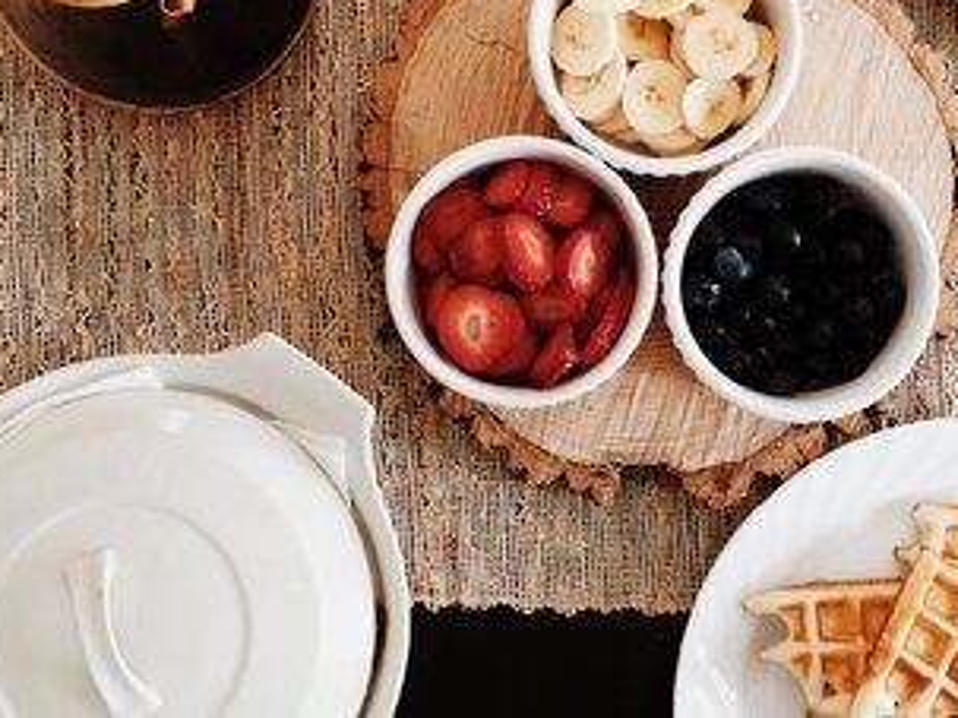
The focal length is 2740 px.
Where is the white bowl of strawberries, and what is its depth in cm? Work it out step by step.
Location: (520, 273)
Opposite edges: (393, 229), (649, 317)
Size in pixels = √((649 − 393)² + (317 − 229)²) = 271 px
Actual size ≈ 9.8 cm
Depth = focal length × actual size ÷ size in pixels = 2740 × 9.8 ÷ 271 = 99.1 cm
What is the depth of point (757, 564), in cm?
103.2
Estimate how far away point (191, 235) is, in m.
1.067
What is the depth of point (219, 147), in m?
1.070
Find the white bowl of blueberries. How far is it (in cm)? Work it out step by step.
Location: (801, 286)
Opposite edges: (662, 289), (940, 279)
Size in pixels = √((940 − 662)² + (289 − 279)²) = 278 px
Actual size ≈ 10.2 cm
Depth = focal length × actual size ÷ size in pixels = 2740 × 10.2 ÷ 278 = 100.5 cm
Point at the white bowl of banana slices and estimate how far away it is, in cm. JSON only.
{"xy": [665, 39], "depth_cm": 101.2}
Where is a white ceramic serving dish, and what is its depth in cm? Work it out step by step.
Location: (908, 260)
Opposite edges: (798, 422), (833, 150)
Size in pixels = √((833 − 798)² + (422 − 150)²) = 274 px
Actual size ≈ 9.9 cm
Depth = focal length × actual size ÷ size in pixels = 2740 × 9.9 ÷ 274 = 99.0 cm
